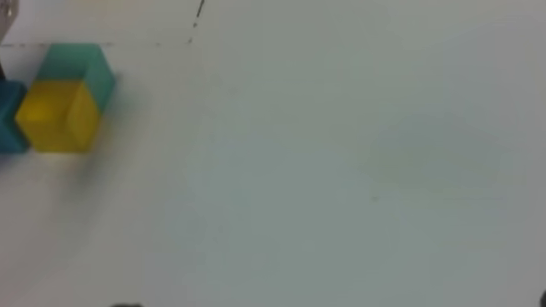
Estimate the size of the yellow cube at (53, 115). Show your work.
Actual span ≈ 5.8 cm
Endpoints: (16, 115), (99, 117)
Apparent span = sqrt((99 - 16)^2 + (117 - 115)^2) = 83 px
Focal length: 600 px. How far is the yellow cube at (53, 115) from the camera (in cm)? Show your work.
Distance from the camera = focal length * actual span / apparent span = 600 * 5.8 / 83 = 41.9 cm
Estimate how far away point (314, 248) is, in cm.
38.9
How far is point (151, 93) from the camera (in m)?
0.485
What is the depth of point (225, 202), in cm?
41.6
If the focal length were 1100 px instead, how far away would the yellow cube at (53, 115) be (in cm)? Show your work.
Distance from the camera = focal length * actual span / apparent span = 1100 * 5.8 / 83 = 76.9 cm
